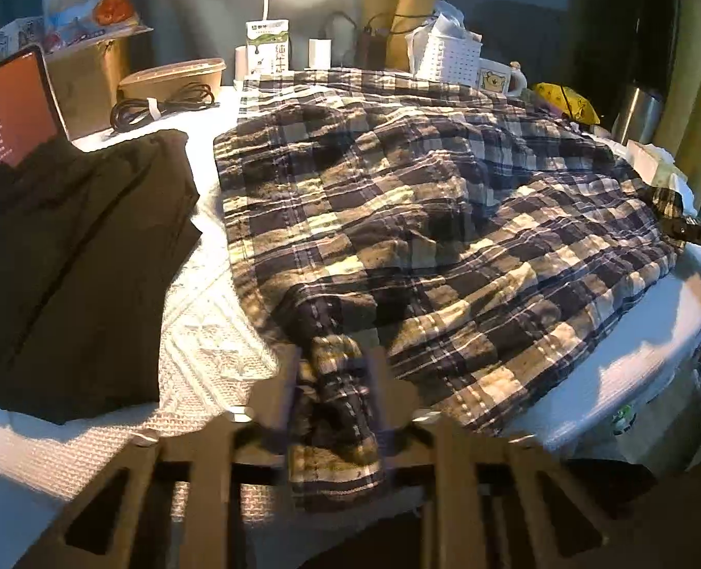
The z-distance from the camera to the point at (585, 252) is 171 mm.
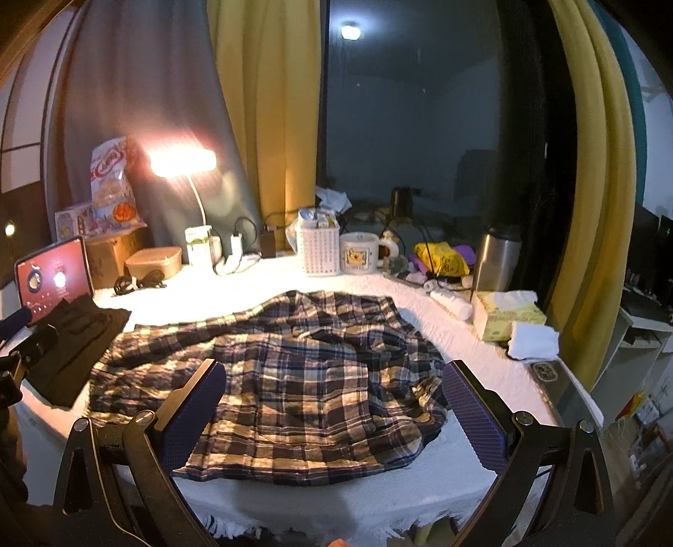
The z-distance from the camera to the point at (531, 171) is 658 mm.
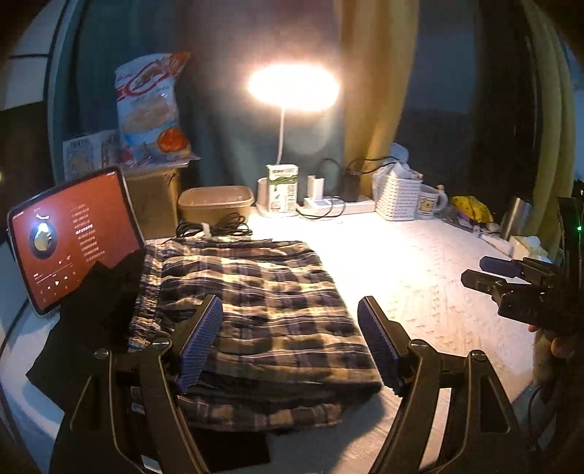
The z-distance from the camera to the point at (158, 128) is 361 mm.
